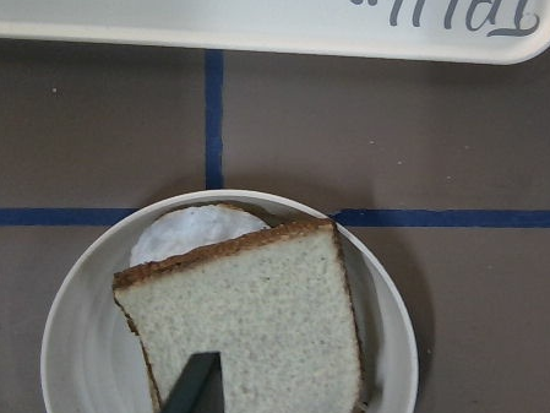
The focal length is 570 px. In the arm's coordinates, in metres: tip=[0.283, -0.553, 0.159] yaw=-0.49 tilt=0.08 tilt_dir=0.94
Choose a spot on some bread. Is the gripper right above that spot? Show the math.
Bread: at (262, 297)
Spot straight below the gripper: (371, 257)
Gap right in the picture ~ -0.055 m
Gap up in the picture ~ -0.014 m
Picture right, in the arm's axes = (cos(yaw), sin(yaw)) = (cos(-0.49), sin(-0.49)) = (0.882, -0.471)
Picture up, in the arm's axes = (-sin(yaw), cos(yaw)) = (0.471, 0.882)
Move = gap right * picture right + gap up * picture up = -0.055 * (0.882, -0.471) + (-0.014) * (0.471, 0.882) = (-0.055, 0.014) m
Goal = tip + move = (0.283, -0.553) + (-0.055, 0.014) = (0.228, -0.539) m
Length of the move = sqrt((-0.055)**2 + 0.014**2) = 0.057 m
Lined up (within 0.02 m)? 0.057 >= 0.02, so no
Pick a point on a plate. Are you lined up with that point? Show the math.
Plate: at (93, 373)
Spot straight below the gripper: (371, 257)
Gap right in the picture ~ -0.154 m
Gap up in the picture ~ -0.065 m
Picture right, in the arm's axes = (cos(yaw), sin(yaw)) = (cos(-0.49), sin(-0.49)) = (0.882, -0.471)
Picture up, in the arm's axes = (-sin(yaw), cos(yaw)) = (0.471, 0.882)
Move = gap right * picture right + gap up * picture up = -0.154 * (0.882, -0.471) + (-0.065) * (0.471, 0.882) = (-0.166, 0.015) m
Goal = tip + move = (0.283, -0.553) + (-0.166, 0.015) = (0.117, -0.538) m
Length of the move = sqrt((-0.166)**2 + 0.015**2) = 0.167 m
Lined up (within 0.02 m)? 0.167 >= 0.02, so no
